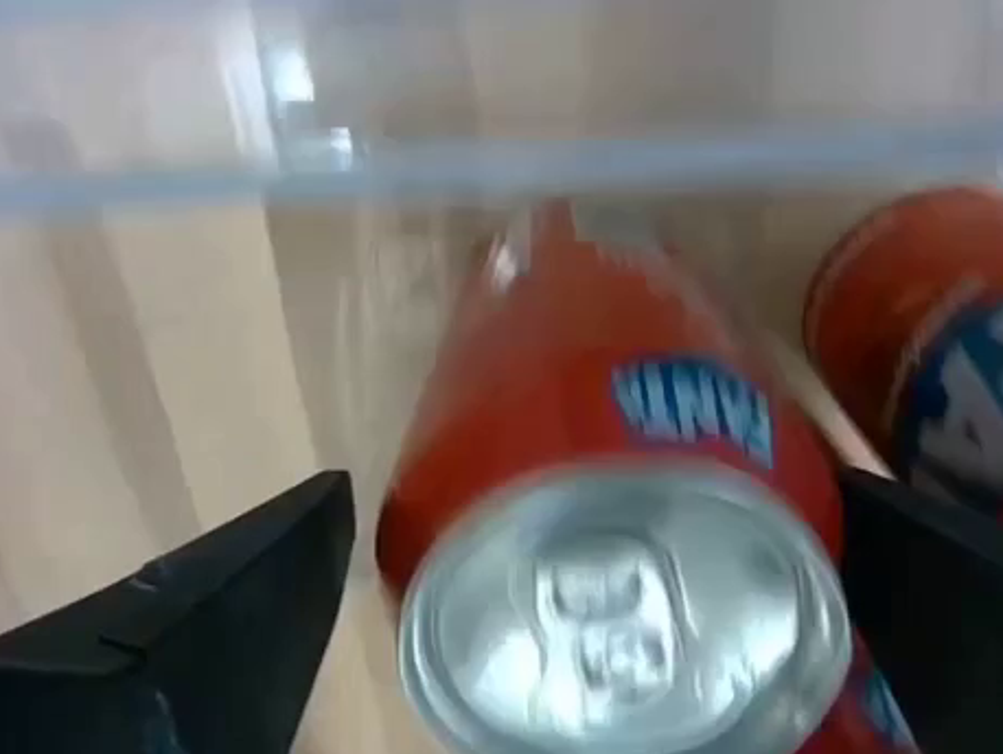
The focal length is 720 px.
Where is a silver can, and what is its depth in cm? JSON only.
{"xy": [625, 638], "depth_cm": 8.8}
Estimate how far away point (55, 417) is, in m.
0.212
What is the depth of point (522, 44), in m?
0.168
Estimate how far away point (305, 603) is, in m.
0.088
